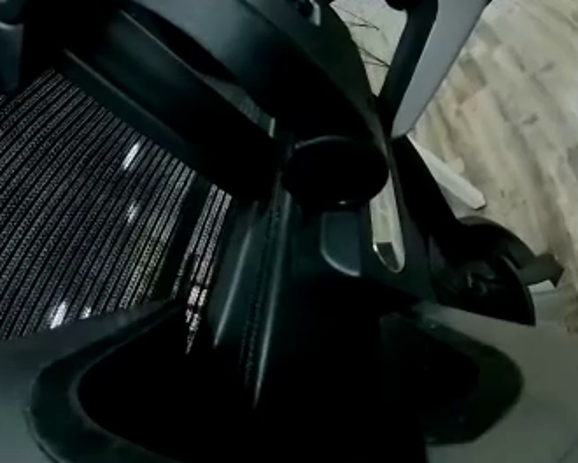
the spot at [500, 188] observed depth (feet) = 4.3
greater camera distance (the spot at [493, 170], the spot at [452, 127]) = spot at [452, 127]
d_depth(the spot at [447, 92], the spot at [521, 56]) (feet) = 2.0
camera range to the spot at [503, 179] (feet) = 4.2
